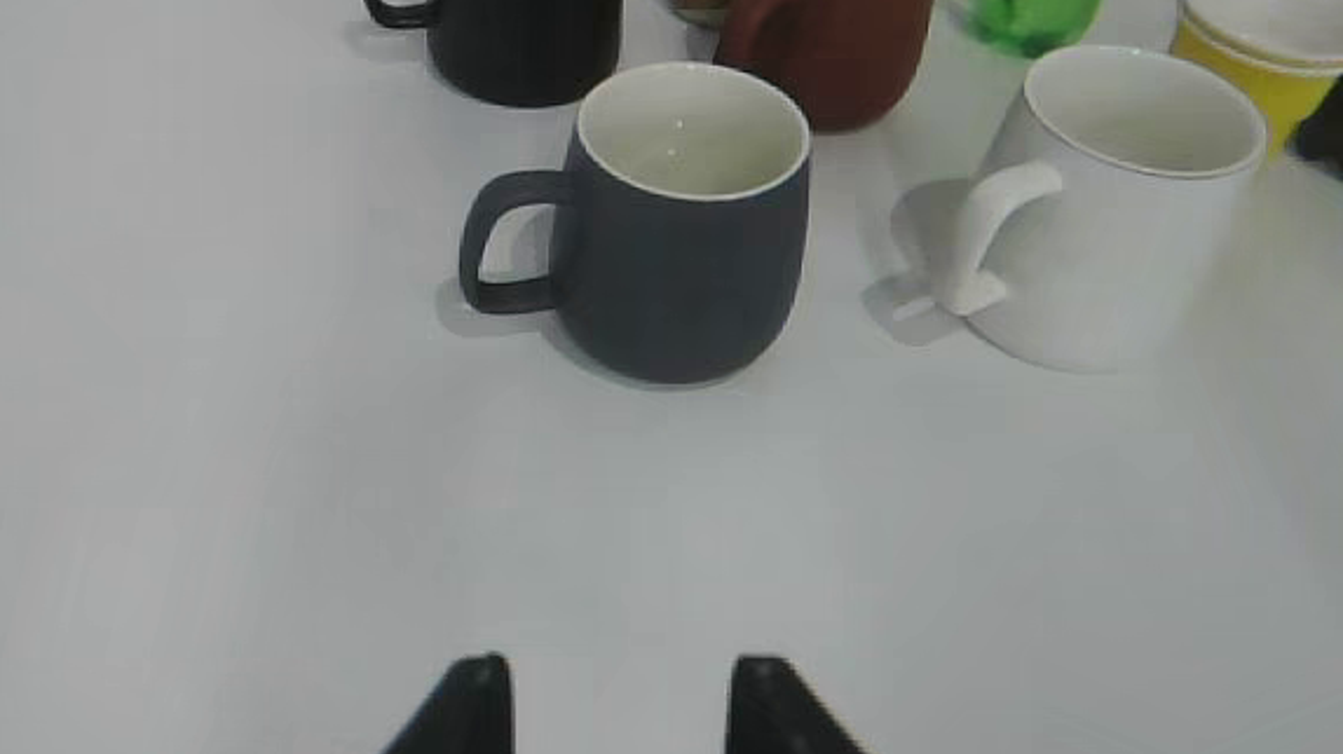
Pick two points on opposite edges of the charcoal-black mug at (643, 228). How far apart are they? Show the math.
True size ≈ 11.1 cm
Opposite edges: (587, 355), (717, 66)
Size in pixels = √((717 − 587)² + (355 − 66)²) = 317 px
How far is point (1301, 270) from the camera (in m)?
0.480
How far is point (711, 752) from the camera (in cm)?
31.2
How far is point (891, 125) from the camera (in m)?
0.534
